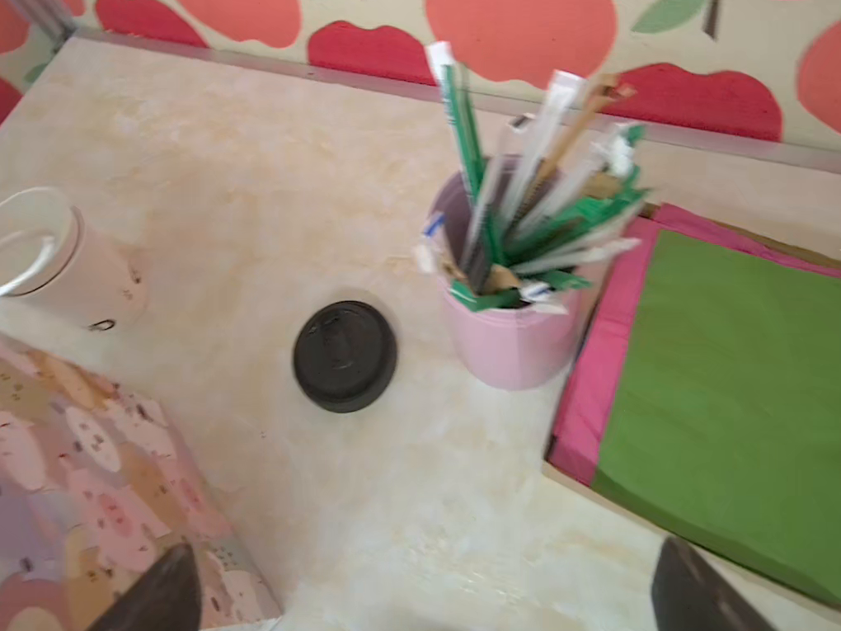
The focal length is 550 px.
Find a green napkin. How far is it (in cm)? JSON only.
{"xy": [774, 417], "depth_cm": 36.8}
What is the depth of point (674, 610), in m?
0.09
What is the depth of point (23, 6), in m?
0.74
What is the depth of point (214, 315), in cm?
53.0
